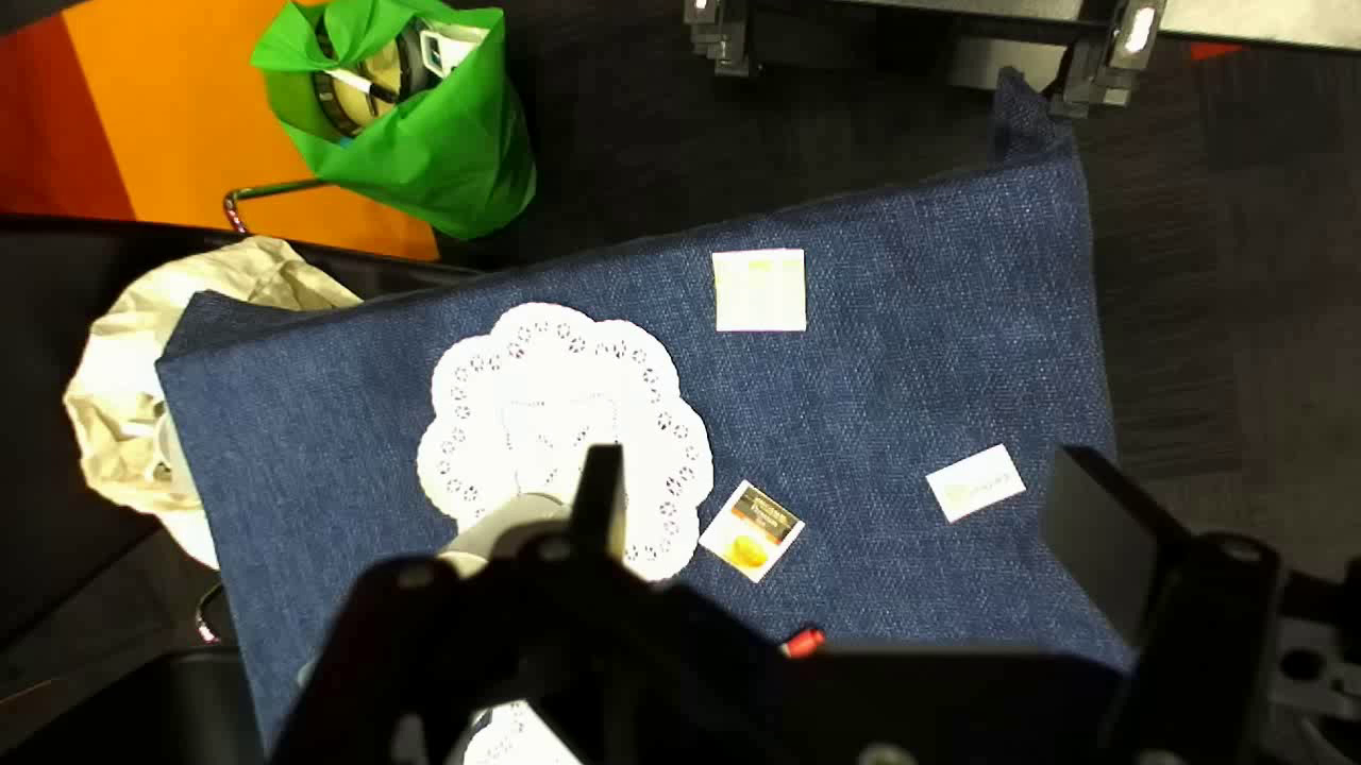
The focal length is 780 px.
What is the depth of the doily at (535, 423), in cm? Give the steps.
True size ≈ 23.0 cm
Edges: (433, 396), (712, 470)
Apparent size = √((712 − 433)² + (470 − 396)²) = 289 px
Distance from the camera = focal length × true size / apparent size = 780 × 23.0 / 289 = 62.1 cm
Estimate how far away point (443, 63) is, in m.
1.142
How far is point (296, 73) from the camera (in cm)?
114.6
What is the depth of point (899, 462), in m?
0.569
